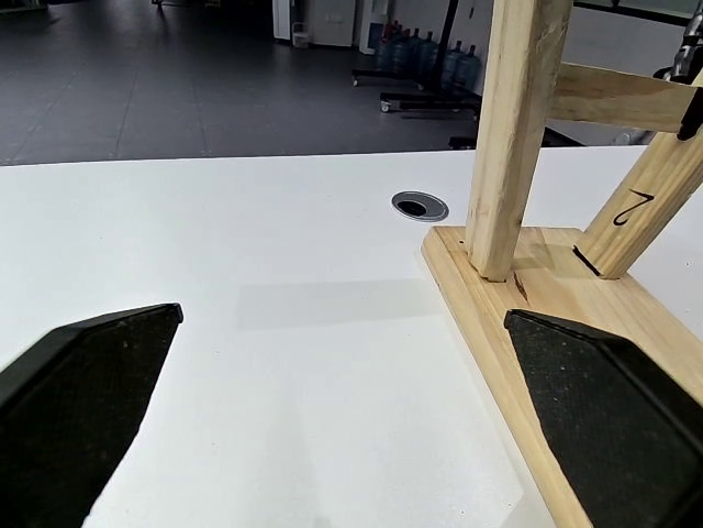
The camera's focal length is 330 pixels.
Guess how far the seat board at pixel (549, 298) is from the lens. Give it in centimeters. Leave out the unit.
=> 21.9
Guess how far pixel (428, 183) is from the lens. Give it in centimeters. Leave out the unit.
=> 38.6
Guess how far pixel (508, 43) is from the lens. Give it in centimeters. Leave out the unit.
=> 15.2
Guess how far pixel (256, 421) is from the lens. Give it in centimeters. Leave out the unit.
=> 16.7
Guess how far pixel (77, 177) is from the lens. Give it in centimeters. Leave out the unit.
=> 30.9
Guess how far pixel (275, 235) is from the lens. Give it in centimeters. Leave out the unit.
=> 28.0
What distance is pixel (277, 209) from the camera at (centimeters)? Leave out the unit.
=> 30.8
